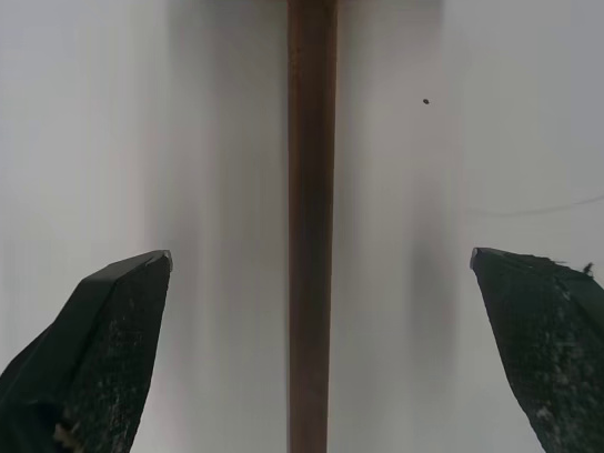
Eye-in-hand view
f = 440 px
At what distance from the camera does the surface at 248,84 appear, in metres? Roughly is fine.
about 0.14 metres
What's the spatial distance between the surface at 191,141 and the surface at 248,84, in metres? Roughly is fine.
about 0.03 metres
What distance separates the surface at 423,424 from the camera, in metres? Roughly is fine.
about 0.14 metres
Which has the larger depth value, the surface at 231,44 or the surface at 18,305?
the surface at 18,305
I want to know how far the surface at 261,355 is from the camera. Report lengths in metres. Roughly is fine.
about 0.15 metres
